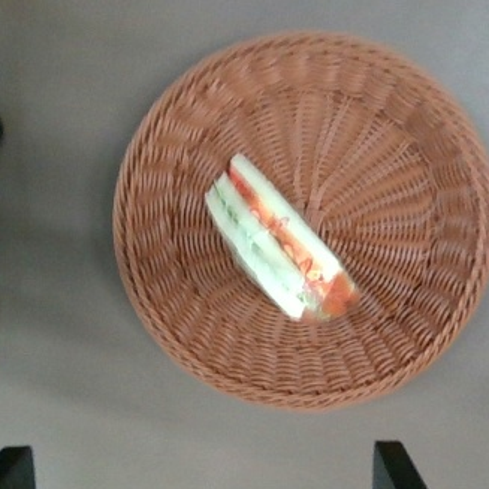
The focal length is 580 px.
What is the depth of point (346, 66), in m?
0.425
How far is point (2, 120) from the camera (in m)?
0.489
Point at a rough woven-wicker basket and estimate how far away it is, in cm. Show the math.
Pixel: (356, 135)
Opposite edges: (305, 33), (305, 408)
Size in the image = 408 - 33 = 375 px
Physical size ≈ 29.2 cm
Depth = focal length * physical size / size in the image = 580 * 29.2 / 375 = 45.2 cm
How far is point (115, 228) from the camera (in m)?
0.445
